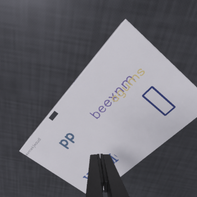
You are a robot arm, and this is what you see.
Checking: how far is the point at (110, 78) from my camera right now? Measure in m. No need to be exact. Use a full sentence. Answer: The depth of the point at (110, 78) is 0.11 m.
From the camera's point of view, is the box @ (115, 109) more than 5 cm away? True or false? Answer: true
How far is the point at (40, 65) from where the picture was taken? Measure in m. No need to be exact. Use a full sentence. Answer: The camera sees the point at (40, 65) at a depth of 0.13 m.
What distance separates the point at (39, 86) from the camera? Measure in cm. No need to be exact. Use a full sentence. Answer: The point at (39, 86) has a depth from the camera of 13 cm.
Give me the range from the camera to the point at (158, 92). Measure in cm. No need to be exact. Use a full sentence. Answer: The camera sees the point at (158, 92) at a depth of 12 cm.
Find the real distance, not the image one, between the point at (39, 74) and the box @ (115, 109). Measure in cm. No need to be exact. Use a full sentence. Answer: From the point at (39, 74) to the box @ (115, 109) it is 8 cm.
